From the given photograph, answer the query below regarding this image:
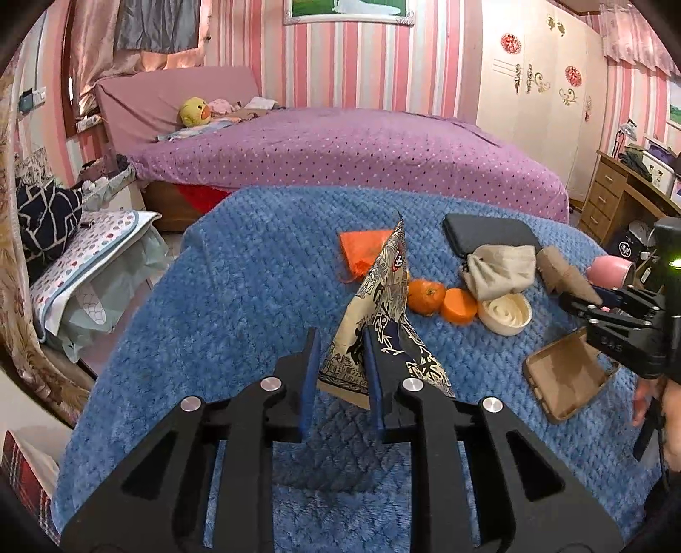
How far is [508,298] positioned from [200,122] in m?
1.830

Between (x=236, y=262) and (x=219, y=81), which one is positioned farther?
(x=219, y=81)

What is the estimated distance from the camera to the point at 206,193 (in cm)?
100.2

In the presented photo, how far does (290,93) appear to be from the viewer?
2.327 m

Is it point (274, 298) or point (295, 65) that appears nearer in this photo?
point (274, 298)

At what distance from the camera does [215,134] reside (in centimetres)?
112.1

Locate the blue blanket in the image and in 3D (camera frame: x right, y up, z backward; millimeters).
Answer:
(238, 298), at (-95, -26, -234)

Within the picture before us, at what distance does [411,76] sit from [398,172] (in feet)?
6.818

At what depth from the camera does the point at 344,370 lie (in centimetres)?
11.1

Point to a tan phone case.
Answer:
(562, 379)

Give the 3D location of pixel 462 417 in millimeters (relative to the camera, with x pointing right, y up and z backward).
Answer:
(37, -44, -64)

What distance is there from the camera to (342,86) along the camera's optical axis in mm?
2234

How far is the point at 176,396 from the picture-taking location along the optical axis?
155mm

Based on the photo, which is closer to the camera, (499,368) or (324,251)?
(499,368)

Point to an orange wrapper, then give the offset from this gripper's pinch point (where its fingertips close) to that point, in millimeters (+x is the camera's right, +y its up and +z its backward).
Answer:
(362,251), offset (22, 55, -139)

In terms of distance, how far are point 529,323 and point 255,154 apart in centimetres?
98.0

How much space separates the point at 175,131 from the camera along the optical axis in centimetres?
129.5

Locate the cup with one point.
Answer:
(608, 272)

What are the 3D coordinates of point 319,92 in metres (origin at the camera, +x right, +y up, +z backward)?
(-0.219, 1.867, -2.295)

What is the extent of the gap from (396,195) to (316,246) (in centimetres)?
17.3

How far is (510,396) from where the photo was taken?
0.163m
